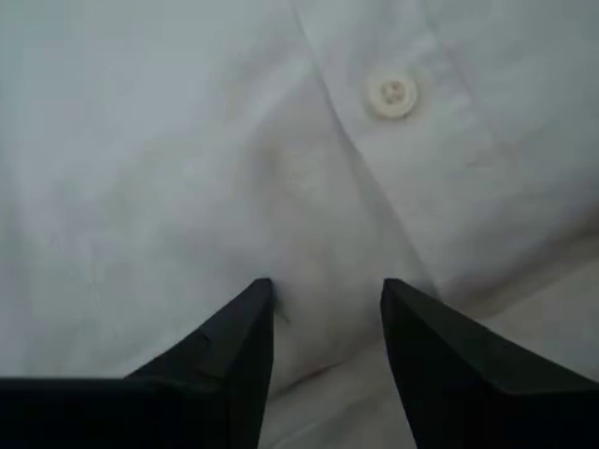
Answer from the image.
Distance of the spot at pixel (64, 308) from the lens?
136 millimeters.
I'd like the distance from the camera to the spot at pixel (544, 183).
109 millimeters.
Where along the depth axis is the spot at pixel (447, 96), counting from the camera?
115 millimeters.
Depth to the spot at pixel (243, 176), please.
124 millimeters.
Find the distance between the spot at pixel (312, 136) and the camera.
123 millimeters.
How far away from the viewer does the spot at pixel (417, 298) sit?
90 millimeters.
